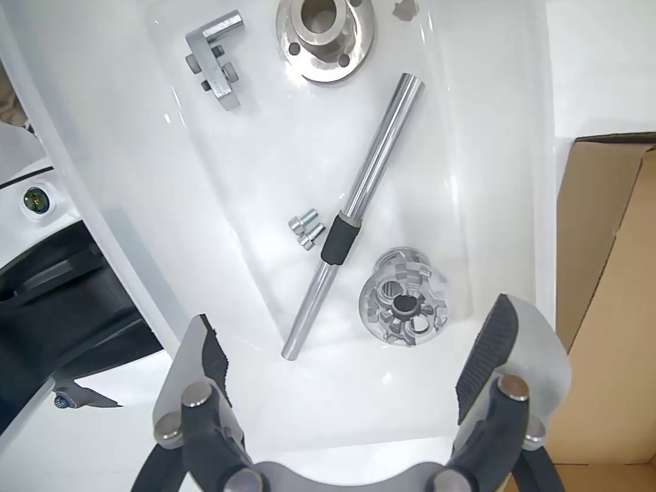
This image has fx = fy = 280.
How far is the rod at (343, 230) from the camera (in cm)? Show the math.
Actual size ≈ 25.0 cm
Opposite edges: (286, 358), (414, 76)
Apparent size = √((414 − 286)² + (358 − 76)²) = 310 px
Depth = focal length × actual size ÷ apparent size = 280 × 25.0 ÷ 310 = 22.6 cm
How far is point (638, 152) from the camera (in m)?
0.116
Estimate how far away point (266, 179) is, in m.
0.206
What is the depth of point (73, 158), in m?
0.204
